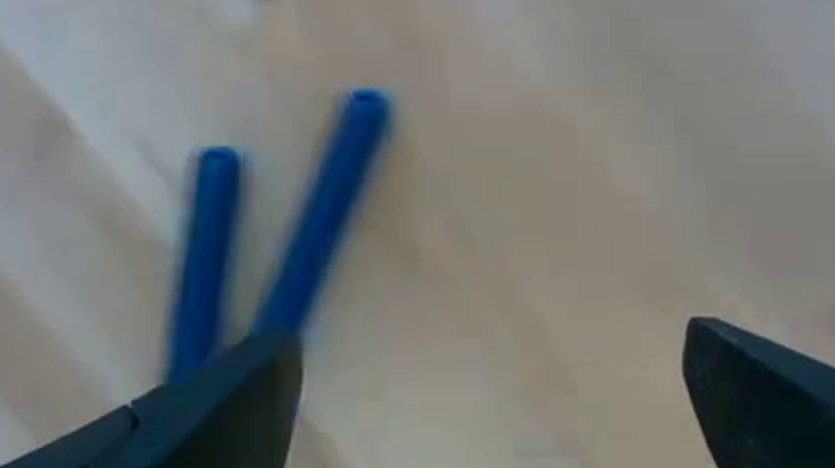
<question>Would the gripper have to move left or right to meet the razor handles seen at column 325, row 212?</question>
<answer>Relative to the gripper, the razor handles seen at column 325, row 212 is on the left.</answer>
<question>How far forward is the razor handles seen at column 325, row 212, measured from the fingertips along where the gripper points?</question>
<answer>In the pointing direction, the distance still to close between the jaws and the razor handles seen at column 325, row 212 is 3.4 centimeters.</answer>
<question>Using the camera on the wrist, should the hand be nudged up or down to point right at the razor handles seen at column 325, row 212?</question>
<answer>The gripper, to aim squarely at the razor handles seen at column 325, row 212, must move in the image up.</answer>
